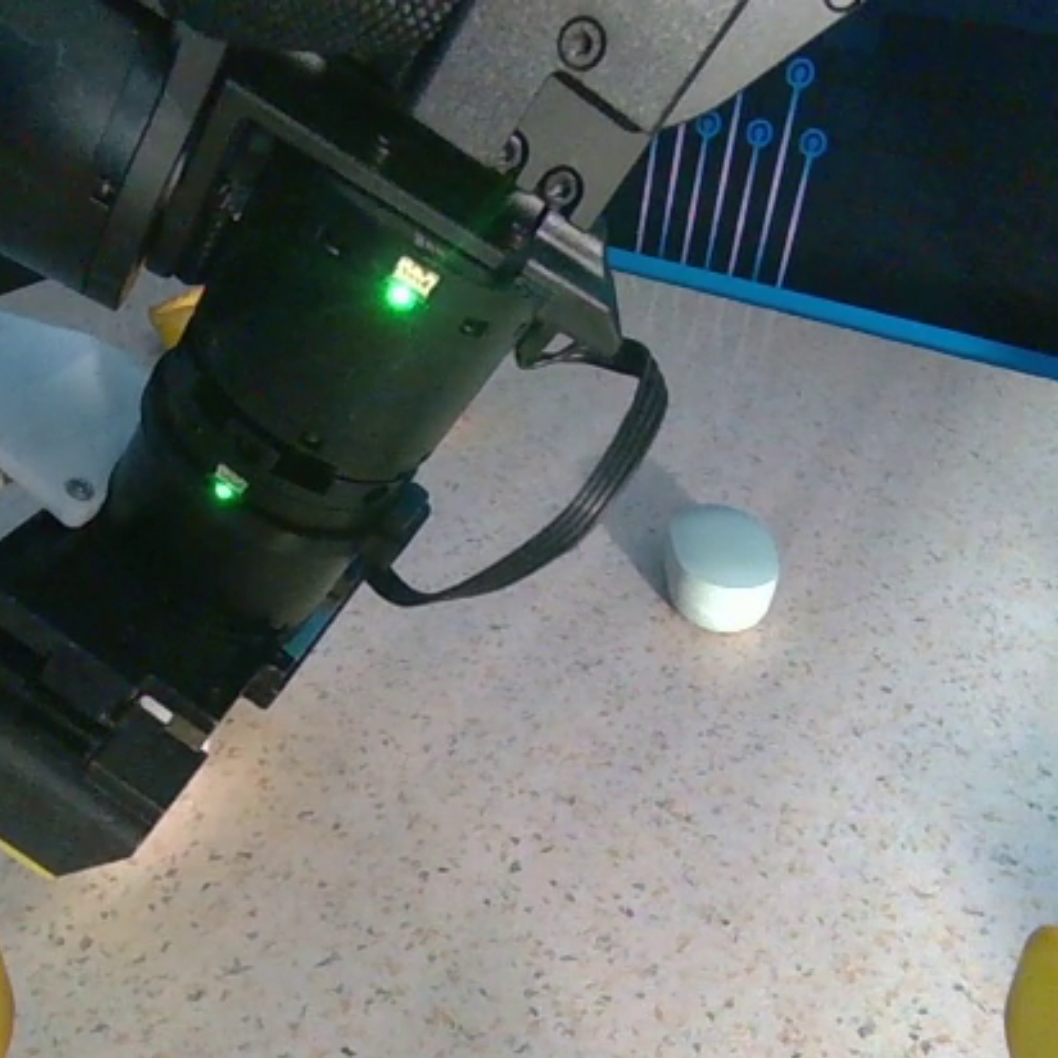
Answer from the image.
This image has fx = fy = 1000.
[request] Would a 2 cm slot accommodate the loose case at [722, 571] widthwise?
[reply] nope
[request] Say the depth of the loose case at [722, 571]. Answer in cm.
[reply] approximately 37.0 cm
